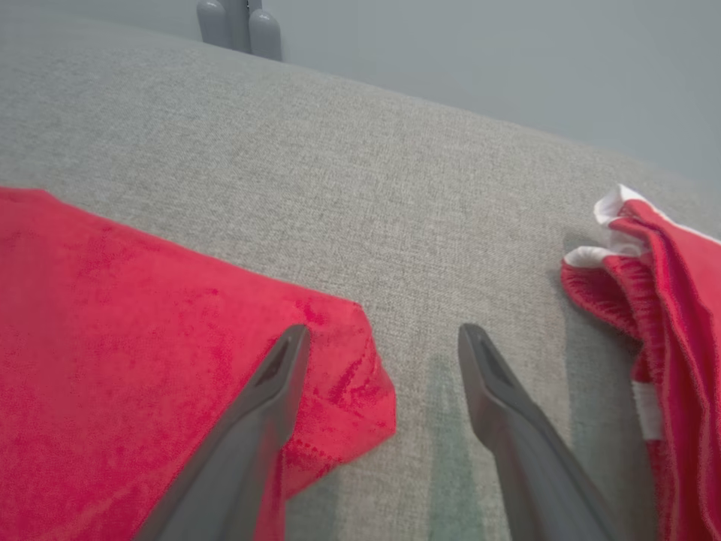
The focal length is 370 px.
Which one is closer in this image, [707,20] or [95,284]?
[95,284]

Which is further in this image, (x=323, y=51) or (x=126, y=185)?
(x=323, y=51)

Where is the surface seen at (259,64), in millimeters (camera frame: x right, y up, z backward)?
(-56, 114, -217)

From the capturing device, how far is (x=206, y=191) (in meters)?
0.147

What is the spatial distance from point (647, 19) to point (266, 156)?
46.6cm

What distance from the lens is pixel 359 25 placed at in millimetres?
482

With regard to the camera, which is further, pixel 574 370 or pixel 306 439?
pixel 574 370

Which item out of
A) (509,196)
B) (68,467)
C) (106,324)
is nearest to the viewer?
(68,467)

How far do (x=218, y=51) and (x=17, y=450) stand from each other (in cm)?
21.4

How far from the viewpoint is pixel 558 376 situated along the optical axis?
4.75 inches

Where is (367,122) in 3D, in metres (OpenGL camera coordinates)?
(0.004, 0.075, -0.194)

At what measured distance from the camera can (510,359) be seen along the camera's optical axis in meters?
0.121

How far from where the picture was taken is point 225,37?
52.1 centimetres

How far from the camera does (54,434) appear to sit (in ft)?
0.293

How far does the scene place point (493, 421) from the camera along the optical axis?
0.244 ft

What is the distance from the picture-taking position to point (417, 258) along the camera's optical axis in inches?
5.58

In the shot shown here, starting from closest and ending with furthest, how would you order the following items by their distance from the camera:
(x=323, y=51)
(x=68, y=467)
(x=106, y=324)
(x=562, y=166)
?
1. (x=68, y=467)
2. (x=106, y=324)
3. (x=562, y=166)
4. (x=323, y=51)

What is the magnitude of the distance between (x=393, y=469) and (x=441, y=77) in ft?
1.700

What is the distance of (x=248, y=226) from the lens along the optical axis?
13.9 centimetres

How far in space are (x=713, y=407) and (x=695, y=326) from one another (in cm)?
2.2

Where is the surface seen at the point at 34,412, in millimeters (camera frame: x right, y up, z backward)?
(-82, -35, -91)

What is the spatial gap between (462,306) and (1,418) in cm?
13.5

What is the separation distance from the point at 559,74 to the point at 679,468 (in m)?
0.506
